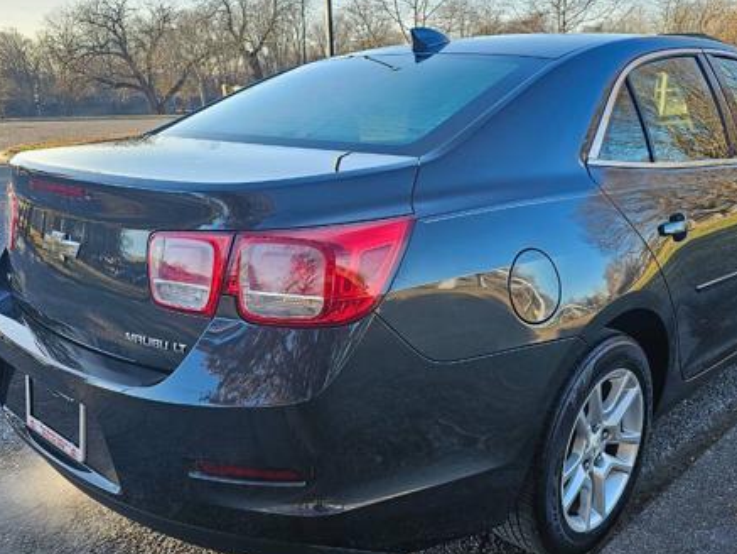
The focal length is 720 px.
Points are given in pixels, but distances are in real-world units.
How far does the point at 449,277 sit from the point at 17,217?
1.36 meters

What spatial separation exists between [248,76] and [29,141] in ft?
137

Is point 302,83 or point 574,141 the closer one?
point 574,141

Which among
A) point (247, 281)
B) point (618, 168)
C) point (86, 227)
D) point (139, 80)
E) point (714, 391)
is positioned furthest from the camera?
point (139, 80)

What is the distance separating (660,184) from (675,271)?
0.99 feet

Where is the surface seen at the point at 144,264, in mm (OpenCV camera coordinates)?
(-527, -29, 1748)

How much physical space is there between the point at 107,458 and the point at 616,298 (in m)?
1.50

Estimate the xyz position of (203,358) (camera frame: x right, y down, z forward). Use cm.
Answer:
(-37, 19, 165)

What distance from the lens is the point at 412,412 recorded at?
1.71 meters

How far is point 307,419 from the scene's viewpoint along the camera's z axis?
1582 mm

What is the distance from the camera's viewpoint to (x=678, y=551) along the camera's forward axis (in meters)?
2.19

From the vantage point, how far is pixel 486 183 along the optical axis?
1910mm

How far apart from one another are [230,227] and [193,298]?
190 mm

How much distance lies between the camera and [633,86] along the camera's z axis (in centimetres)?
252

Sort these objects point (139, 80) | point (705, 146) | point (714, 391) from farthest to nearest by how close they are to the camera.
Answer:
point (139, 80) → point (714, 391) → point (705, 146)

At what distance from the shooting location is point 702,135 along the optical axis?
9.19 feet

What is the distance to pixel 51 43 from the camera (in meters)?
65.3

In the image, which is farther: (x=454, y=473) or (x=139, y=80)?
(x=139, y=80)

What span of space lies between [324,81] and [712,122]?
1598mm

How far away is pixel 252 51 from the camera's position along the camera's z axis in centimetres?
5692

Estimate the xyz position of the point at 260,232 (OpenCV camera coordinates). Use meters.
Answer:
(-0.23, -0.10, 1.60)

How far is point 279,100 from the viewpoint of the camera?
110 inches

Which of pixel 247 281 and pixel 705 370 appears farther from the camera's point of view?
pixel 705 370
